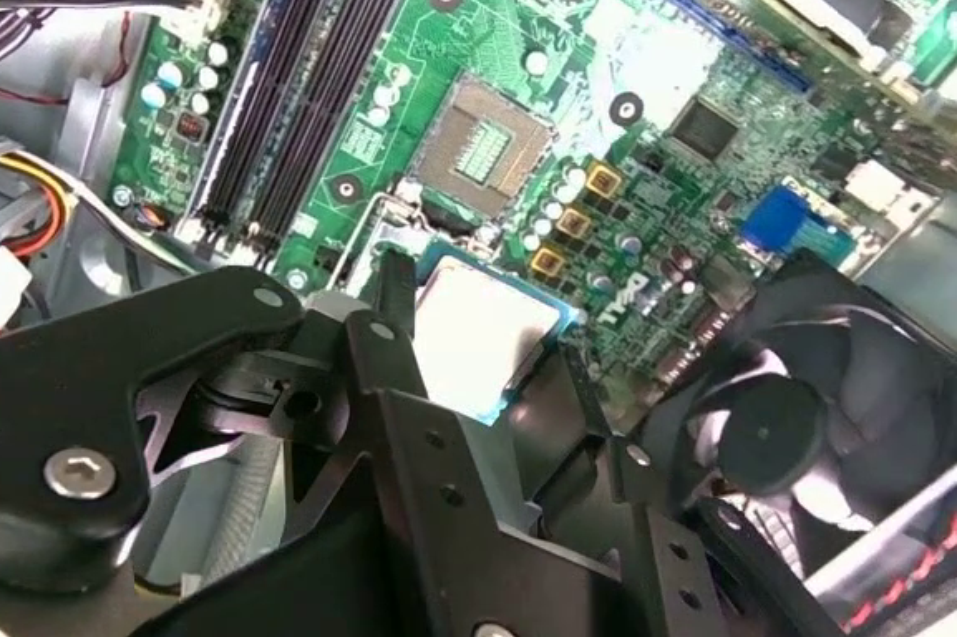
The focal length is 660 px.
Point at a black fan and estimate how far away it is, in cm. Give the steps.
Pixel: (818, 407)
Edges: (749, 495), (904, 324)
Size in the image = sqrt((904 - 749)^2 + (495 - 324)^2) = 231 px
Actual size: about 6.1 cm
Depth = focal length * actual size / size in the image = 660 * 6.1 / 231 = 17.4 cm
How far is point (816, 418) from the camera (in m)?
0.179
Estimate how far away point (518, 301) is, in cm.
14.6
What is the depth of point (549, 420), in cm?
14.2
